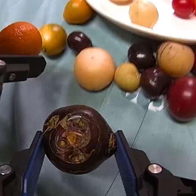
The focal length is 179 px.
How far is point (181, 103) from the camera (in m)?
0.132
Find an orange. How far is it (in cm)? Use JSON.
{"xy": [18, 38], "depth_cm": 12.4}
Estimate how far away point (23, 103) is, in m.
0.194
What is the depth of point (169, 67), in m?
0.155
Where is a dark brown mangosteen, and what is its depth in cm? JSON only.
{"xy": [78, 139], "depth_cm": 10.1}
